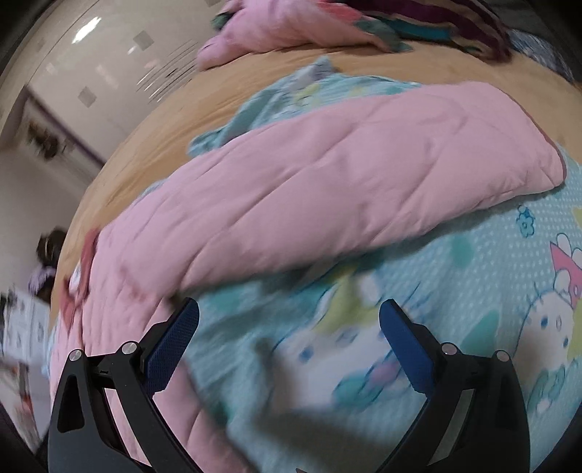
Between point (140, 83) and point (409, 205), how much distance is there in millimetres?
2587

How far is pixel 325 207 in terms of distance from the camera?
4.48 inches

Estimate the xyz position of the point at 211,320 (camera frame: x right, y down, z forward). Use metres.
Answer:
(-0.047, 0.049, 0.123)

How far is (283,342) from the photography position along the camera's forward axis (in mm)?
115

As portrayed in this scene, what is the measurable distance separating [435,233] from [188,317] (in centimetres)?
14.1

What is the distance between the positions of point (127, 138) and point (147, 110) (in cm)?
104.7

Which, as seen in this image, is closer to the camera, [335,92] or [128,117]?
[335,92]

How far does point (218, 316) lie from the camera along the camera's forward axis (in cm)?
12.2

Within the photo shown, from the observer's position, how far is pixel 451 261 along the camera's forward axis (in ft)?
0.327

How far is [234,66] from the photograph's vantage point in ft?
2.137

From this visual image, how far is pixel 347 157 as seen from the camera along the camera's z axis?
124mm

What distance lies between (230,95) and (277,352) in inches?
19.28

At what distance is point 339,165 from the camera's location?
0.404ft

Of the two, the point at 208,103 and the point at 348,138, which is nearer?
the point at 348,138

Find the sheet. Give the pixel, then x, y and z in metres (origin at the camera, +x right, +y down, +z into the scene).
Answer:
(473, 276), at (0.100, 0.020, 0.090)

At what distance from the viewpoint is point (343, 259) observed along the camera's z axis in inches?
4.92

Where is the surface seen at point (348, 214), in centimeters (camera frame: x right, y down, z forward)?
(3.0, -1.3, 11.1)

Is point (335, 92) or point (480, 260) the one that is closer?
point (480, 260)
